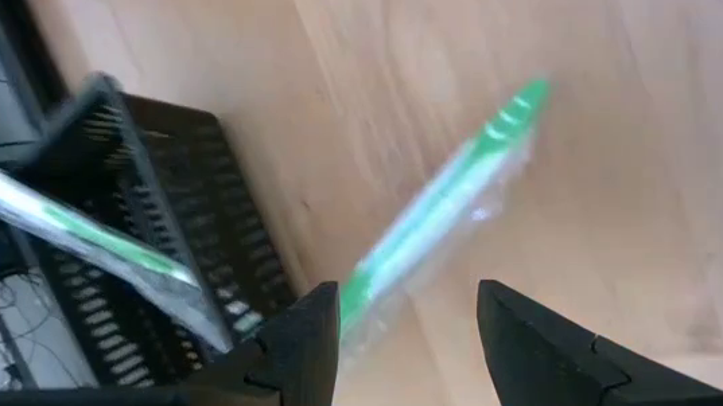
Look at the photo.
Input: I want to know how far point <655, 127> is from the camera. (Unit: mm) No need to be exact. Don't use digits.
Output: one hundred fourteen millimetres
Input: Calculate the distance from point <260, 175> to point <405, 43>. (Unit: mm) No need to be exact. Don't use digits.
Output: eighty-four millimetres
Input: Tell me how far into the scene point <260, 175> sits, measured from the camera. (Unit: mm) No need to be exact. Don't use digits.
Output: one hundred eighty-nine millimetres
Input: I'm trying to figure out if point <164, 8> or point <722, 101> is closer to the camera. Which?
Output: point <722, 101>
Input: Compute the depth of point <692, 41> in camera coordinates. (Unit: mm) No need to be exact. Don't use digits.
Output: one hundred six millimetres
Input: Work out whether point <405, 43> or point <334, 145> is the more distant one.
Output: point <334, 145>
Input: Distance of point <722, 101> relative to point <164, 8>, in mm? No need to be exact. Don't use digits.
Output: two hundred two millimetres
